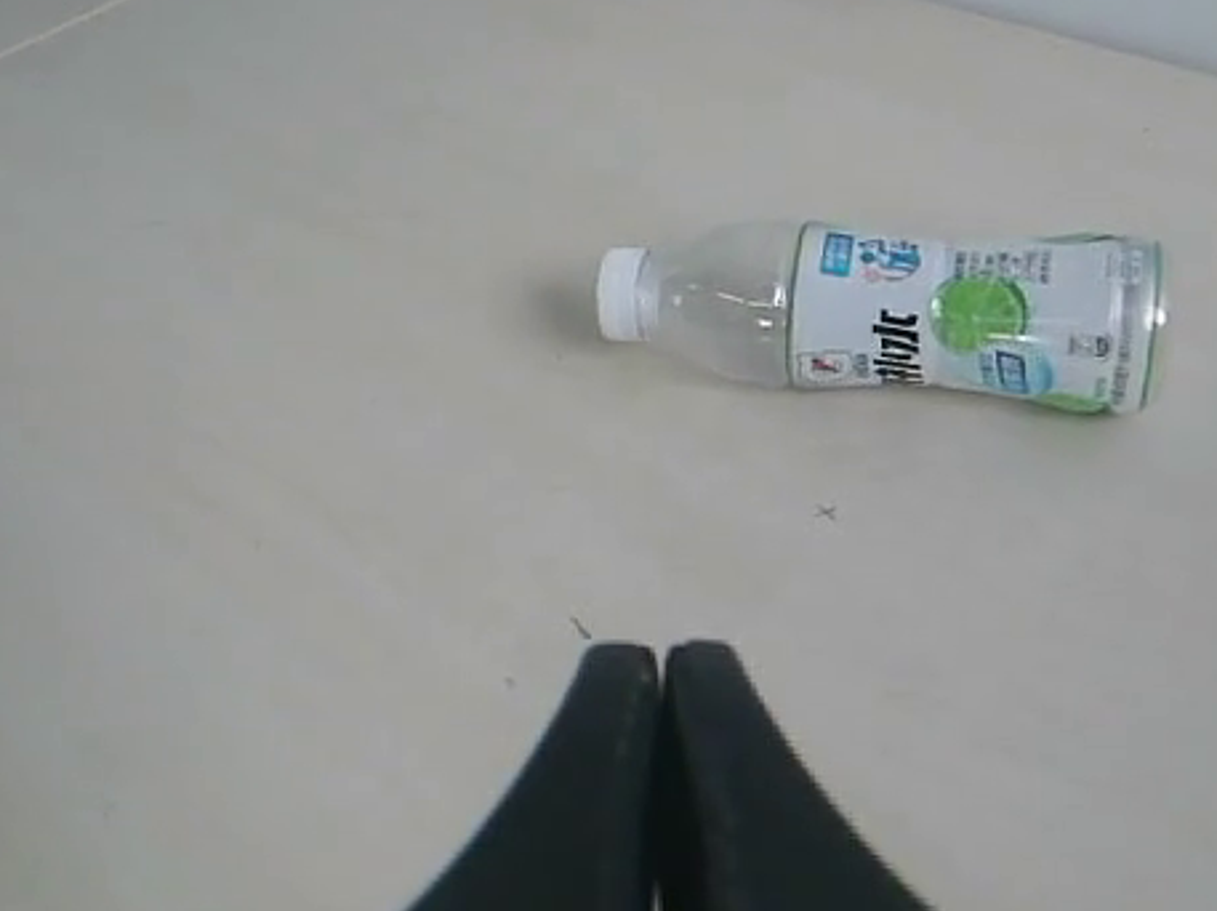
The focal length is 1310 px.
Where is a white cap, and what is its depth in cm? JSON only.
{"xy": [619, 273], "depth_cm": 56.1}
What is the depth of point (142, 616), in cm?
50.9
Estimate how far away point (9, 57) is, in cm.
87.9
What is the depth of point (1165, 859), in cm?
39.8
